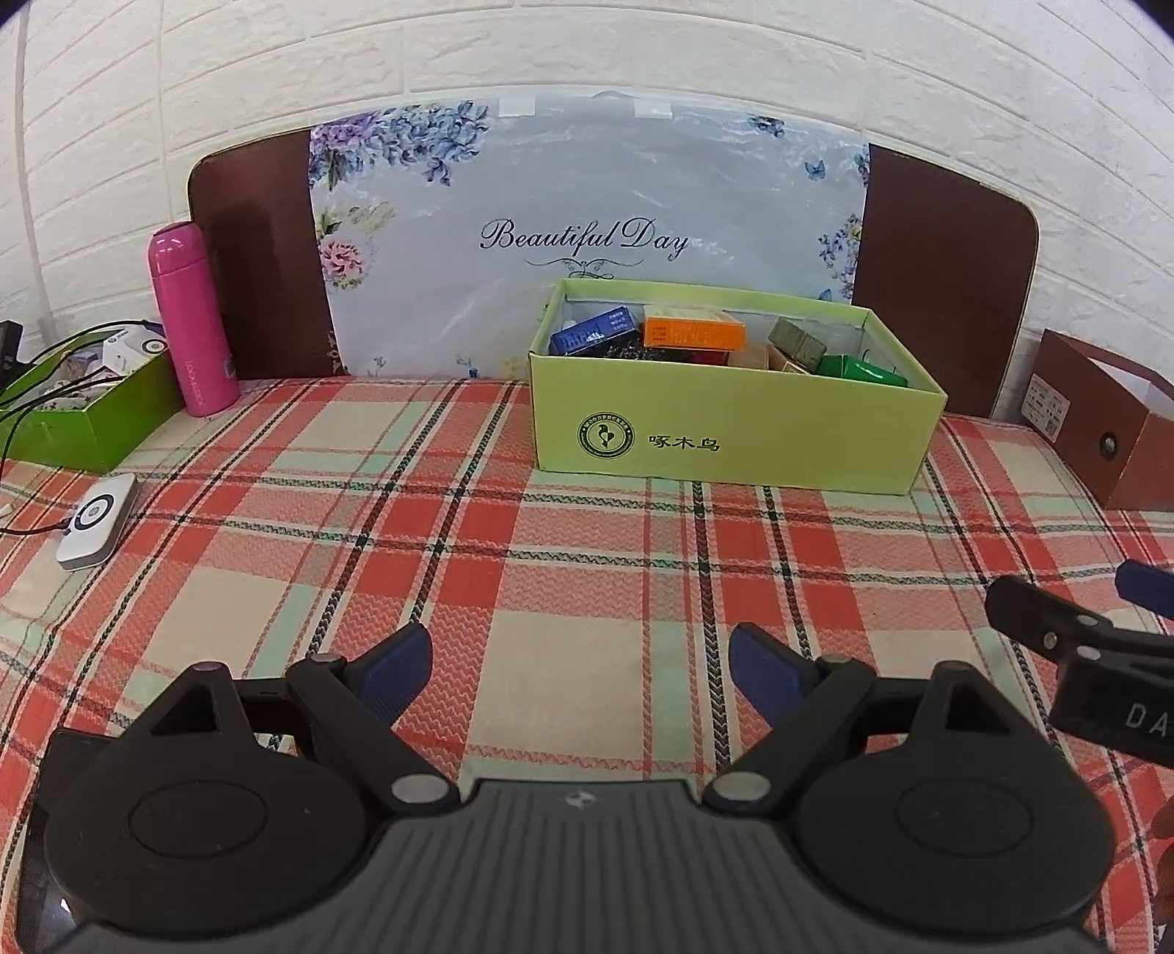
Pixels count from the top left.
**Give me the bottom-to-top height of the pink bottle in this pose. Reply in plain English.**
The pink bottle rises 17.1 cm from the work surface.

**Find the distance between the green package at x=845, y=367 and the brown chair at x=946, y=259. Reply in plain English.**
The direct distance between the green package at x=845, y=367 and the brown chair at x=946, y=259 works out to 20.2 cm.

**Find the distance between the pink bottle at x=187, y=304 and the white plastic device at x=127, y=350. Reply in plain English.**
The estimated distance from the white plastic device at x=127, y=350 to the pink bottle at x=187, y=304 is 13.1 cm.

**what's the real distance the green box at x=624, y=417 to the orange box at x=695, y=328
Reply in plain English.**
The green box at x=624, y=417 and the orange box at x=695, y=328 are 7.3 cm apart.

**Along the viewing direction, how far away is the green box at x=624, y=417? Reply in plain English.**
The estimated depth of the green box at x=624, y=417 from the camera is 33.6 cm.

